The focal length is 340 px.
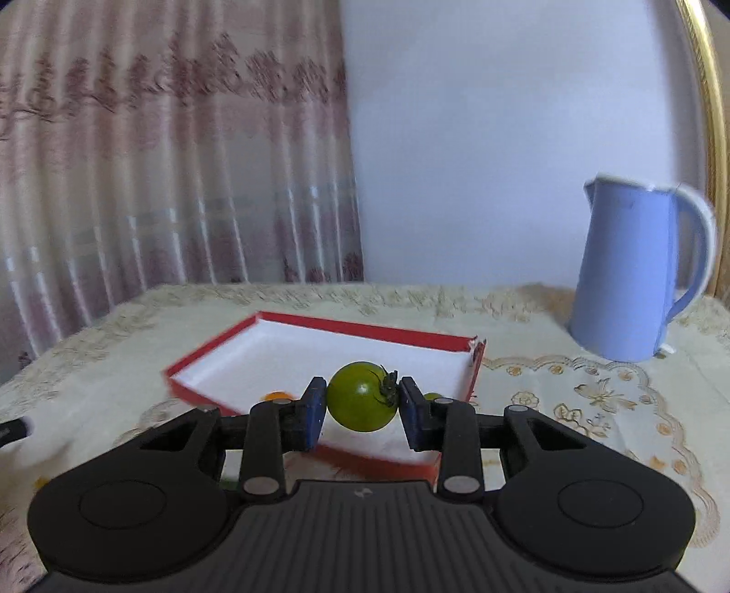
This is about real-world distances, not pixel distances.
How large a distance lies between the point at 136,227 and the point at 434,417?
1.026 metres

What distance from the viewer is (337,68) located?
3.712 feet

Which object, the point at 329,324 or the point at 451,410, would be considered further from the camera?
the point at 329,324

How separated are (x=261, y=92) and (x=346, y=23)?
20.49 inches

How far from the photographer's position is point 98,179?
0.649 metres

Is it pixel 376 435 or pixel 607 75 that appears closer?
pixel 376 435

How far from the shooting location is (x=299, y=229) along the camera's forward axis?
1244mm

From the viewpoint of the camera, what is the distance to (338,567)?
3.8 centimetres

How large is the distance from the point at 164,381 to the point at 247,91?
929mm

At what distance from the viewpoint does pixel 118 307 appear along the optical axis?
65.9 centimetres

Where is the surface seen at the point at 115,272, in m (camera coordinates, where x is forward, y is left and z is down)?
(0.761, 0.677, -0.089)

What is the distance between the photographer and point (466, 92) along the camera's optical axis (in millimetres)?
897

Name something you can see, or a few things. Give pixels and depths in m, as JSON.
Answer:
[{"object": "green tomato", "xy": [361, 397], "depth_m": 0.128}]

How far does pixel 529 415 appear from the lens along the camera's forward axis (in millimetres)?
83

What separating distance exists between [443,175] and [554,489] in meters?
1.138

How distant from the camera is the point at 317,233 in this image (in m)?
1.294

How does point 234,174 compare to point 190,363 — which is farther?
point 234,174

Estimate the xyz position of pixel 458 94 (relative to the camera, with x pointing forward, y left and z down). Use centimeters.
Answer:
(91.5, -31.0, -67.3)
